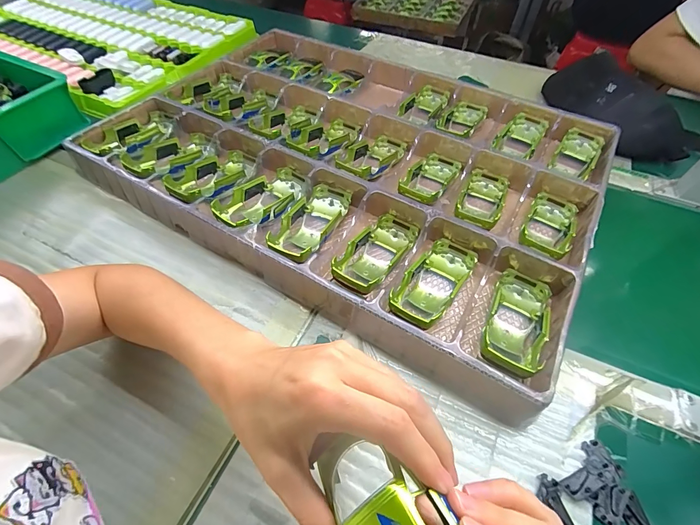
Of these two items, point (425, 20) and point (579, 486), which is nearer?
point (579, 486)

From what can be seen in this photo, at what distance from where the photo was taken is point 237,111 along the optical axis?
22.52 inches

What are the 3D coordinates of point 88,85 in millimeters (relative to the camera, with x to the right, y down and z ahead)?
(-452, -306, 594)

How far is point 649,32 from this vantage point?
0.679 metres

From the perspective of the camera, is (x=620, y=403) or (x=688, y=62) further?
(x=688, y=62)

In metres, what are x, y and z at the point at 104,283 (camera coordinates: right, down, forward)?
(-0.208, 0.017, 0.291)

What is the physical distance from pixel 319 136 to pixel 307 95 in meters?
0.093

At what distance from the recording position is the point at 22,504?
17.7 centimetres

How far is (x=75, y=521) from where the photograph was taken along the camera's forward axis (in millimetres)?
199

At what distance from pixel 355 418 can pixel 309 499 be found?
0.052m

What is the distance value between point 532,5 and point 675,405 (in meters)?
2.061

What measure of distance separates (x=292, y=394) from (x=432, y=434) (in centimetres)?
6.6

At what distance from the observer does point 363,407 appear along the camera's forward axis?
0.489 ft

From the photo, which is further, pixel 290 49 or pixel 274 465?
pixel 290 49

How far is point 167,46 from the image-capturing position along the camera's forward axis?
2.311 feet

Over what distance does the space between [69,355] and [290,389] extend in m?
0.298

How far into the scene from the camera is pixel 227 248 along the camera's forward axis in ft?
1.286

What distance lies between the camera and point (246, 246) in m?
0.369

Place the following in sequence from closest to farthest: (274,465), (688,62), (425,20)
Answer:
1. (274,465)
2. (688,62)
3. (425,20)

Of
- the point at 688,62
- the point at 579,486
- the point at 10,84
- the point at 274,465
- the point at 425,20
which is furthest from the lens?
the point at 425,20

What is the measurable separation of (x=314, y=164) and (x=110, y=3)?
81.1 cm

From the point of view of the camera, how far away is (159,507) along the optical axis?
271 millimetres

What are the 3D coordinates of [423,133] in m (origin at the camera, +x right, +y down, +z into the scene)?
(0.104, -0.185, 0.490)
